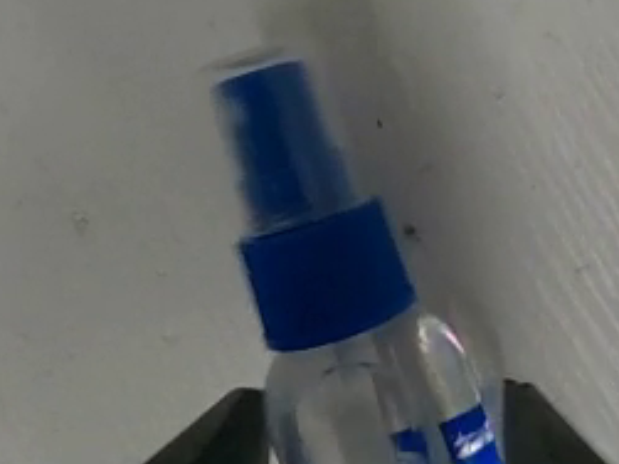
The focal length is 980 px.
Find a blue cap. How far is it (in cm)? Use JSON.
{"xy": [321, 255], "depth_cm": 13.4}
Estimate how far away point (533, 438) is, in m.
0.12
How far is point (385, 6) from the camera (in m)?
0.15
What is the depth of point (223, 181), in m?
0.16
